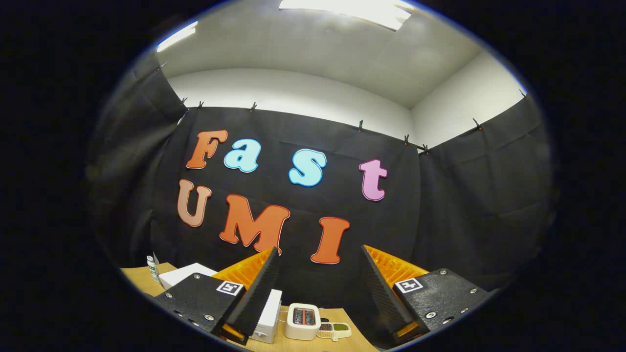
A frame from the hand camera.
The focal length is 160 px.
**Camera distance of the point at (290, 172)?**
About 85.5 cm

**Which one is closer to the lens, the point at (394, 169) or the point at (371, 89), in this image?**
The point at (394, 169)

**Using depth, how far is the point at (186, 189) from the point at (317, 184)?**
About 82.8 cm

